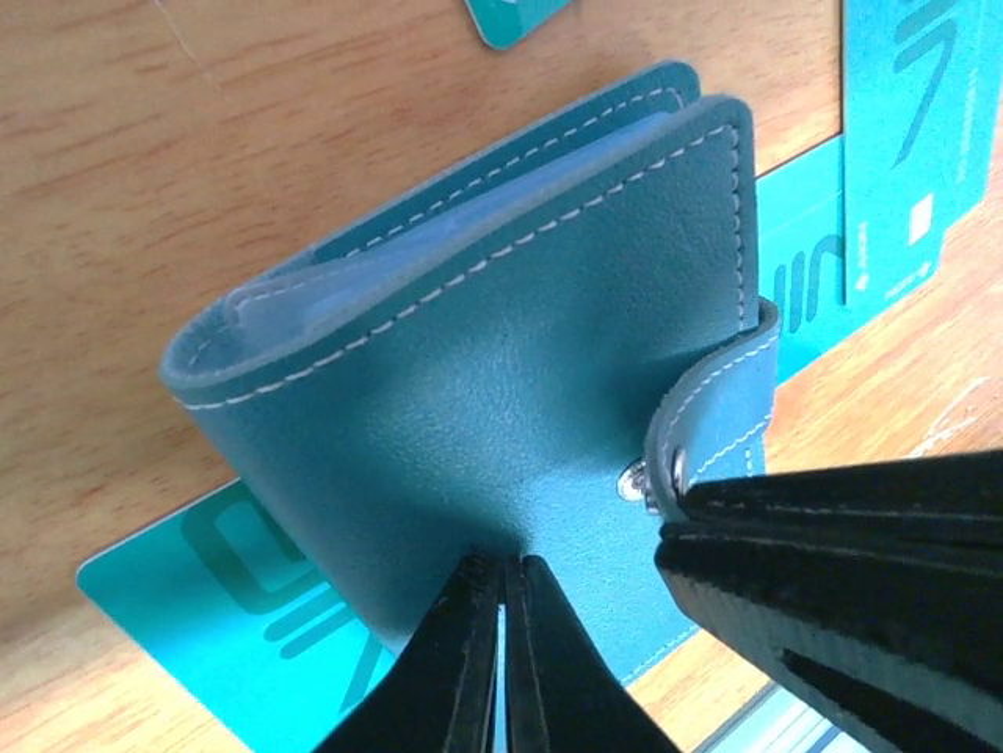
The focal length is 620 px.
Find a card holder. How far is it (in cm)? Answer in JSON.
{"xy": [450, 380], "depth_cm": 7.1}
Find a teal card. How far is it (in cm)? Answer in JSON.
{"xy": [503, 22], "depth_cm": 7.4}
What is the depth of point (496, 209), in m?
0.075
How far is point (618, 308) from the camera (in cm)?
7.8
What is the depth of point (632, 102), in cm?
8.3
